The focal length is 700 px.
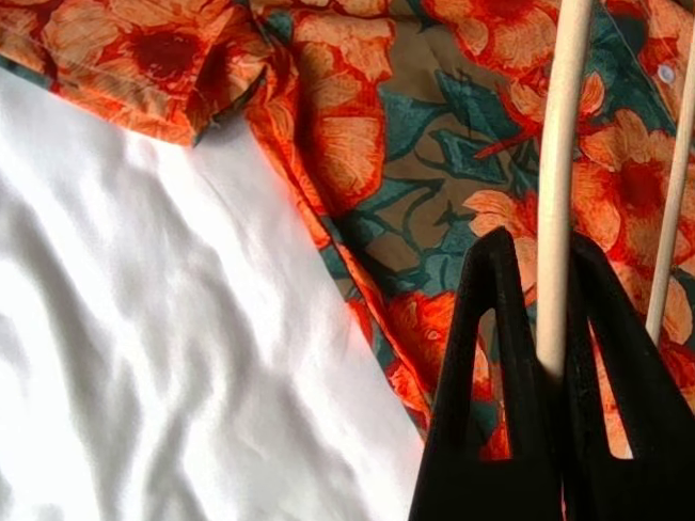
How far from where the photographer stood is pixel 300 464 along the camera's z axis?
35.4 cm

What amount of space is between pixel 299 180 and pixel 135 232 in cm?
8.7

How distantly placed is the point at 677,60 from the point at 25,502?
44.1 cm

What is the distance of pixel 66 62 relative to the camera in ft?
1.31

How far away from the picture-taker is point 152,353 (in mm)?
363

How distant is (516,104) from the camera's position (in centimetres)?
41.7

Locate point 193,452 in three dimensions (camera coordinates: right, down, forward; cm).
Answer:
(-7.3, 9.3, 35.1)

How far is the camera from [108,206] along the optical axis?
0.38 m

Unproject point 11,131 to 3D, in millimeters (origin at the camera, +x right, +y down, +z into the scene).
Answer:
(-169, -66, 392)

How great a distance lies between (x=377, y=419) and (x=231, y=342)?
0.277 ft

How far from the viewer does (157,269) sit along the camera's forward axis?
377 millimetres

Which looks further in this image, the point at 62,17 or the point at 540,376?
the point at 62,17

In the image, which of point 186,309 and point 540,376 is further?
point 186,309

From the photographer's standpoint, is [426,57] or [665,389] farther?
[426,57]

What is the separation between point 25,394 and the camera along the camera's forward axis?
0.35 m

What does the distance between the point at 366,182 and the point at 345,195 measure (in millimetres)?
15

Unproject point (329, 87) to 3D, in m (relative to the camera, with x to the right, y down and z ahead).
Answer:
(-0.009, -0.100, 0.411)

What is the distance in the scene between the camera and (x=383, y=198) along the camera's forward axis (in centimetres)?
39.3

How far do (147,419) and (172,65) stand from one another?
0.19 meters

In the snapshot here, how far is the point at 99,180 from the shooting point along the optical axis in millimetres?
388

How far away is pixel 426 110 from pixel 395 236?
0.263ft
